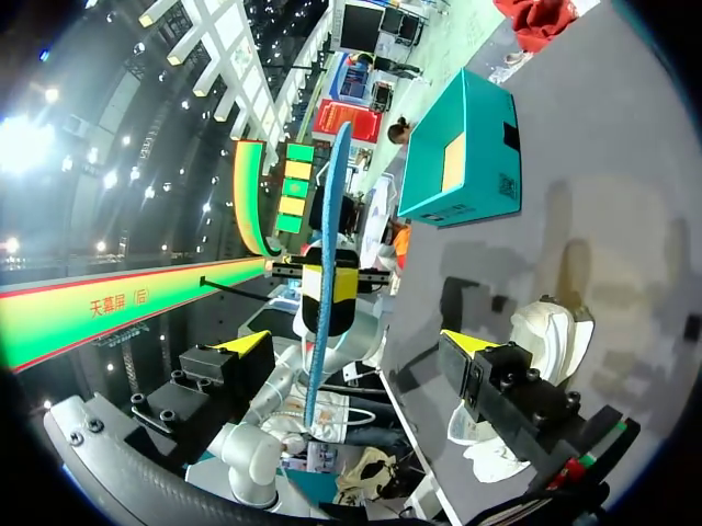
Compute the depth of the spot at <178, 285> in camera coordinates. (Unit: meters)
Roughly 5.199 meters from the viewpoint.
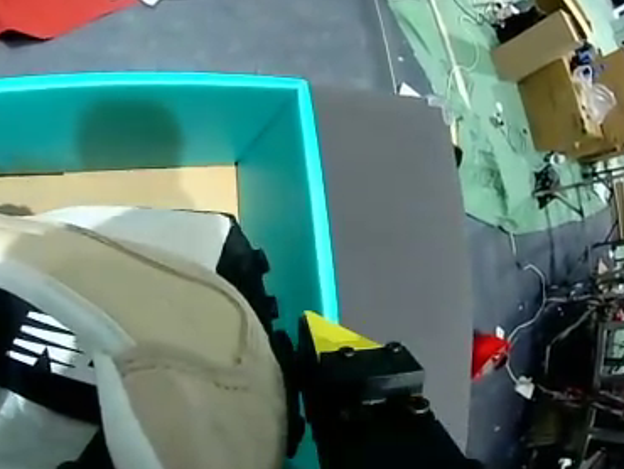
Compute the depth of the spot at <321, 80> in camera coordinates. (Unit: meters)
Roughly 1.242 meters from the viewpoint.
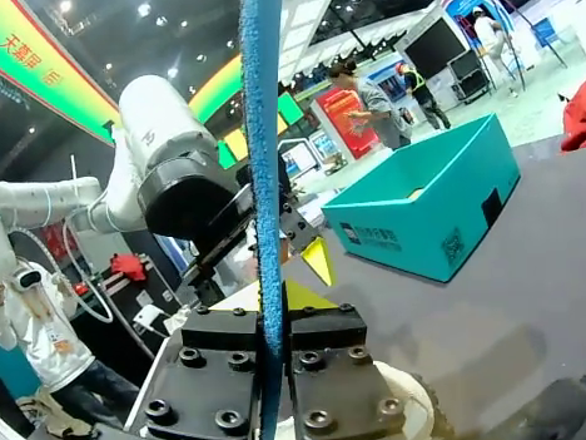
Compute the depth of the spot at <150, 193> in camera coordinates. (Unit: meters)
Roughly 0.181 meters from the viewpoint.
